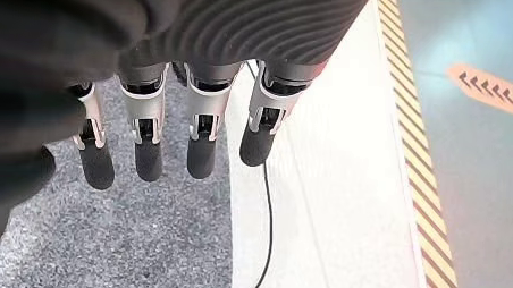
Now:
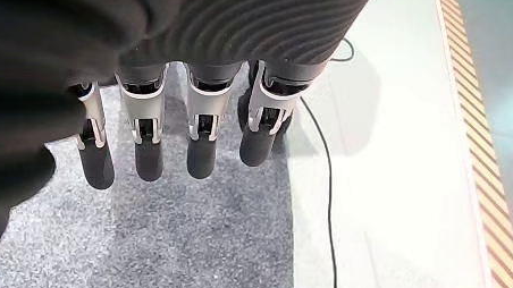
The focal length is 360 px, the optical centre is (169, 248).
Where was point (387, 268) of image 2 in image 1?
[318, 204]
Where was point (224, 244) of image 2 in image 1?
[161, 192]
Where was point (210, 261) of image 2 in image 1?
[148, 210]
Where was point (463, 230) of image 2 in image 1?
[387, 164]
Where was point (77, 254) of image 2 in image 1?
hidden
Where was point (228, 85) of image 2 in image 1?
on the gripper
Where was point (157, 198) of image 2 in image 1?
hidden
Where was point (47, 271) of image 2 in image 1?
out of view
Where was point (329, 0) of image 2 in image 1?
on the gripper
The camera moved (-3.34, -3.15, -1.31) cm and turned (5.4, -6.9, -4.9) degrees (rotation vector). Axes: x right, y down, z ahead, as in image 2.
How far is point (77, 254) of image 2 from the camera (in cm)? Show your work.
Same point in image 1: hidden, so can't triangulate
Depth by eye ≈ 60.9 cm
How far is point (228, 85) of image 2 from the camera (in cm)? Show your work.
Same point in image 1: it moves with the camera, so can't triangulate
Depth by eye ≈ 15.3 cm
